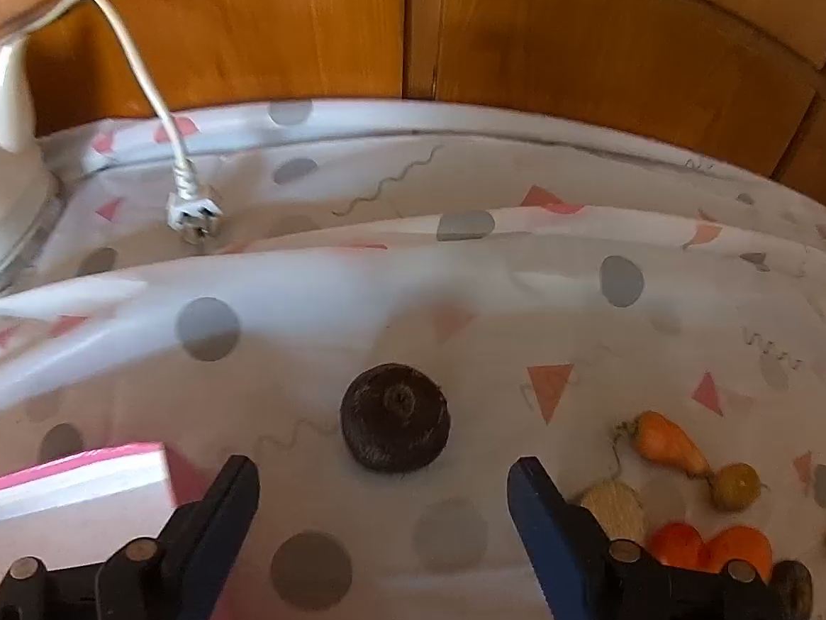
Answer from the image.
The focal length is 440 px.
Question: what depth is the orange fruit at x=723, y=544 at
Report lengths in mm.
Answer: 130 mm

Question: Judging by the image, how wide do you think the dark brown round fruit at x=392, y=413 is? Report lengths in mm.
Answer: 42 mm

